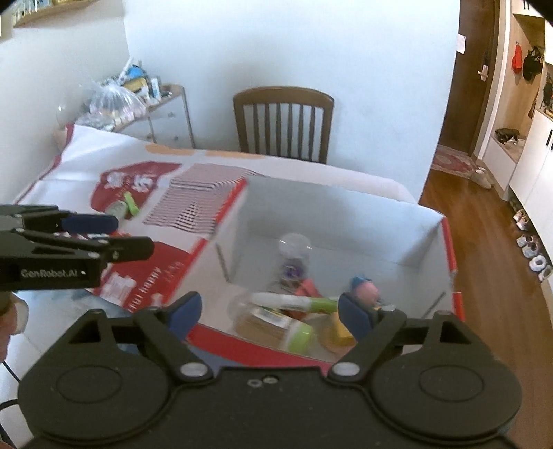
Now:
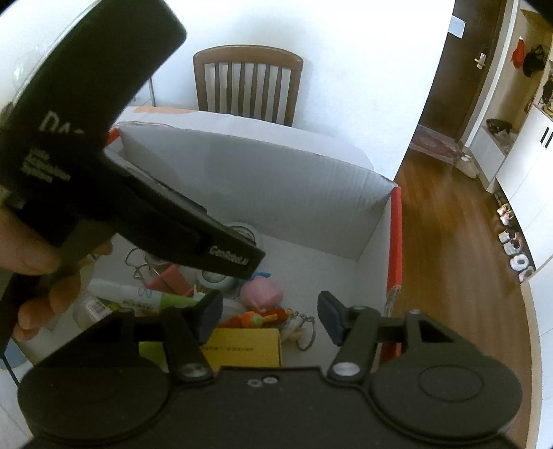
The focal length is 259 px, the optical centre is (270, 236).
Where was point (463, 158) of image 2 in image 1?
[478, 170]
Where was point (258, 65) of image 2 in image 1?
[293, 105]
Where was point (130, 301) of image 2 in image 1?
[288, 305]
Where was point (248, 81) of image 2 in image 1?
[284, 119]
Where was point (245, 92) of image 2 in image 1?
[282, 129]
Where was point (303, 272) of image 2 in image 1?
[386, 278]
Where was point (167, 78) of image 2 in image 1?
[205, 118]
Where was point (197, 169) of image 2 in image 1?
[314, 212]
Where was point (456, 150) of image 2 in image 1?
[470, 164]
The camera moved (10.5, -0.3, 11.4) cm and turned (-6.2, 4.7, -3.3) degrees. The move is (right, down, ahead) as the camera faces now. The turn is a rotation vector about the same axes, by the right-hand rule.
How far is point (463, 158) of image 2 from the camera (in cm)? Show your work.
Same point in image 1: (478, 170)
Lens distortion: too large to triangulate
Depth: about 182.5 cm
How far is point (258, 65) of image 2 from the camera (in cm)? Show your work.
Same point in image 1: (293, 105)
Lens distortion: too large to triangulate
Depth: about 91.1 cm
